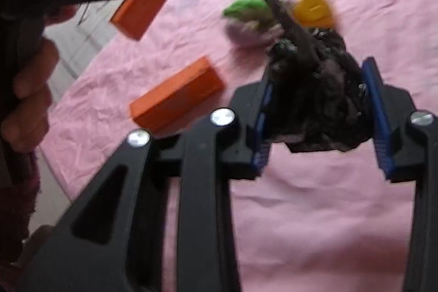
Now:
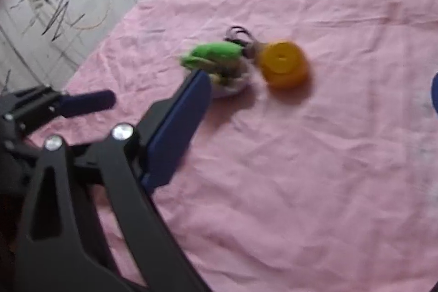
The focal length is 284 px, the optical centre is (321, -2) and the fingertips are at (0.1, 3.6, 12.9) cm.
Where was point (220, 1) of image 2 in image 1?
out of view
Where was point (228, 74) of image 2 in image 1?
[264, 23]
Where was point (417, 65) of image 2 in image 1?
[431, 16]
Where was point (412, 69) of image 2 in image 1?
[427, 19]
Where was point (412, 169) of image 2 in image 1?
[427, 98]
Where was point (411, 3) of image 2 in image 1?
out of view
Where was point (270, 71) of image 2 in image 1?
[302, 19]
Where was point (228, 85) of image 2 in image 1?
[264, 33]
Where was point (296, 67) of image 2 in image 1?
[326, 16]
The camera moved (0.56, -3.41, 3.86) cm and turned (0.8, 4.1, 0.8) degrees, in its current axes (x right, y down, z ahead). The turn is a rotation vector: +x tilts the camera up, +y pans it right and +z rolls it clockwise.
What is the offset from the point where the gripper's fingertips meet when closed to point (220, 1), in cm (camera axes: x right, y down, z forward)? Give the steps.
Same point in image 1: out of view, so can't triangulate
Estimated depth ≈ 34.4 cm
Right of the camera ≈ -12.8 cm
Down from the camera ≈ 0.3 cm
Offset = (right, down, depth) - fingertips = (-12.8, 0.3, 34.4) - (0.1, 3.6, 12.9) = (-12.9, -3.3, 21.5) cm
Is that point where the fingertips would close? no
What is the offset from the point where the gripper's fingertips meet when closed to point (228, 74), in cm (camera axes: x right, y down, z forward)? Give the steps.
Same point in image 1: (264, 23)
Lens distortion: too large to triangulate
Estimated depth ≈ 21.7 cm
Right of the camera ≈ -7.6 cm
Down from the camera ≈ 6.2 cm
Offset = (right, down, depth) - fingertips = (-7.6, 6.2, 21.7) - (0.1, 3.6, 12.9) = (-7.7, 2.6, 8.8) cm
Is that point where the fingertips would close? no
